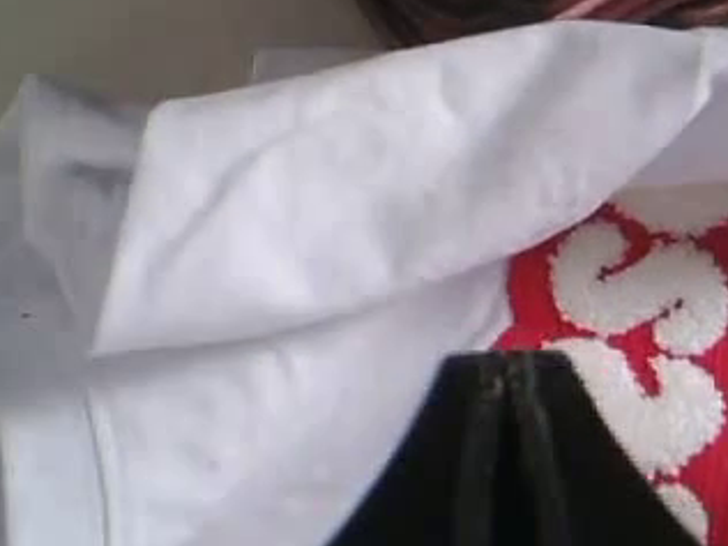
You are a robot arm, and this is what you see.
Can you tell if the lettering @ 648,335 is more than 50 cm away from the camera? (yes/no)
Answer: No.
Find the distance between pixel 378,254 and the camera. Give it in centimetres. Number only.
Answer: 25.0
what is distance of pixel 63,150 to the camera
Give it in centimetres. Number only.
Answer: 28.1
